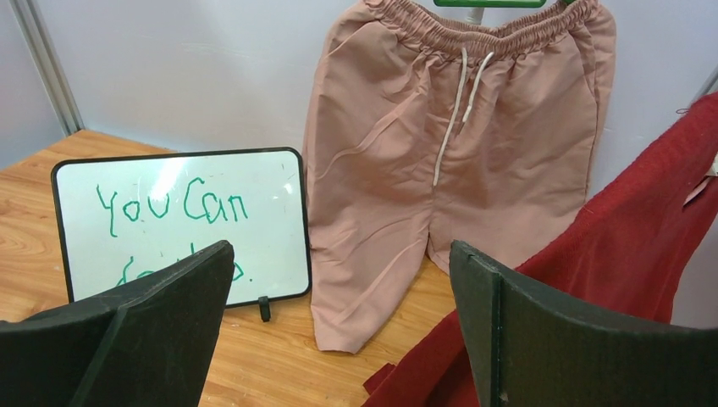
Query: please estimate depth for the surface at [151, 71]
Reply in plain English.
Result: Roughly 735 mm.
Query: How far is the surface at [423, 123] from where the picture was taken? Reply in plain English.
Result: Estimated at 488 mm.
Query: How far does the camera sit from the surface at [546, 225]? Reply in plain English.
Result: The surface at [546, 225] sits about 653 mm away.
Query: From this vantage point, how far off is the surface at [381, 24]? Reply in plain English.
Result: Roughly 407 mm from the viewpoint.
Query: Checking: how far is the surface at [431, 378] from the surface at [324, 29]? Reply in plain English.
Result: It comes to 573 mm.
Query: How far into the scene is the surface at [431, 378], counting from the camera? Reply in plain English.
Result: Roughly 200 mm from the viewpoint.
